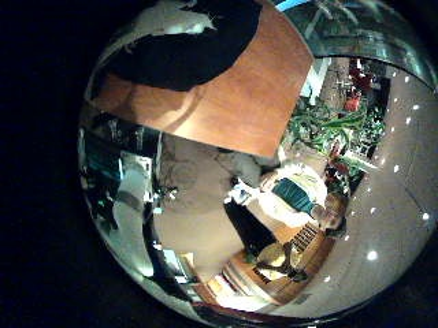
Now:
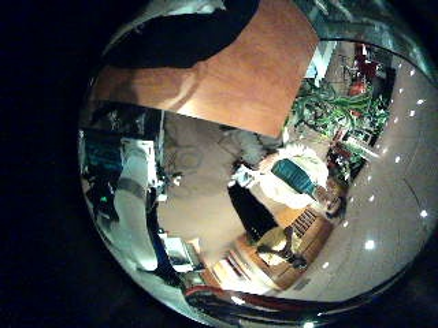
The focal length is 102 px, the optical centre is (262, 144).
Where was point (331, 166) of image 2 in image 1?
[330, 180]
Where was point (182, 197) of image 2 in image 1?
[177, 211]
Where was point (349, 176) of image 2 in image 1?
[349, 190]
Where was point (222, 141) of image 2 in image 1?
[218, 157]
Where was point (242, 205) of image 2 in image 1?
[240, 222]
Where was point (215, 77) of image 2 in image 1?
[212, 100]
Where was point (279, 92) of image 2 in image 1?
[275, 114]
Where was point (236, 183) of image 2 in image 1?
[232, 200]
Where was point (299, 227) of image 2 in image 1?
[298, 243]
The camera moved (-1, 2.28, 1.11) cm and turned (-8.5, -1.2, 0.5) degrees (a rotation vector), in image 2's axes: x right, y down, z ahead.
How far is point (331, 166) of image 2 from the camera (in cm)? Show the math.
Match in image 1: (330, 180)
Lens distortion: too large to triangulate
Estimated depth ≈ 526.3 cm
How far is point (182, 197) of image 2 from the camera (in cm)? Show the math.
Match in image 1: (177, 211)
Lens distortion: too large to triangulate
Estimated depth ≈ 107.3 cm
